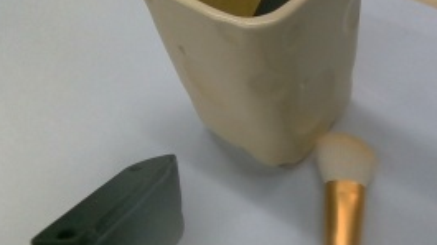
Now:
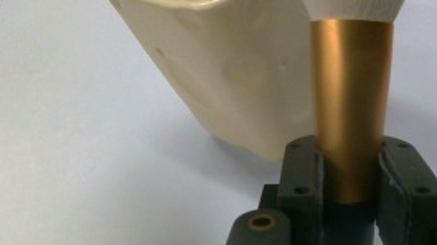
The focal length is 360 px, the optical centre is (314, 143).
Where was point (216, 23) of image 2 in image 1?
[257, 42]
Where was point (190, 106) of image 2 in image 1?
[195, 100]
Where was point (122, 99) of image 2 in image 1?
[111, 74]
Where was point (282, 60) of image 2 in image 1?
[304, 79]
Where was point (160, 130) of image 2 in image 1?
[152, 114]
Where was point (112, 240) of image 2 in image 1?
hidden
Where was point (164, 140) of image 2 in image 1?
[155, 125]
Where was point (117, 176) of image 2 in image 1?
[103, 156]
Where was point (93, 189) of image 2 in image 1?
[75, 167]
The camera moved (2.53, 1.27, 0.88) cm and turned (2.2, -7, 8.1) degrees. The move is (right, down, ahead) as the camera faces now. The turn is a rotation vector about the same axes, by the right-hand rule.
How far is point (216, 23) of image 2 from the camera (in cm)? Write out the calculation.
In image 1: (257, 42)
Lens distortion: small
Without the rotation = (257, 42) rotated by (-2.2, 7, -8.1) degrees = (289, 64)
Disparity in x = 289 - 216 = 73 px
Pixels from centre = 289 - 314 = -25 px
Depth = (focal length × move right - pixels from centre × move ahead) / disparity = (360 × 2.53 - (-25) × 0.88) / 73 = (910.8 - (-22)) / 73 = 932.8 / 73 = 12.8 cm
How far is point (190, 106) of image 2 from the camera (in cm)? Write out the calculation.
In image 1: (195, 100)
Lens distortion: small
Without the rotation = (195, 100) rotated by (-2.2, 7, -8.1) degrees = (239, 129)
Disparity in x = 239 - 190 = 49 px
Pixels from centre = 239 - 314 = -75 px
Depth = (focal length × move right - pixels from centre × move ahead) / disparity = (360 × 2.53 - (-75) × 0.88) / 49 = (910.8 - (-66)) / 49 = 976.8 / 49 = 19.9 cm
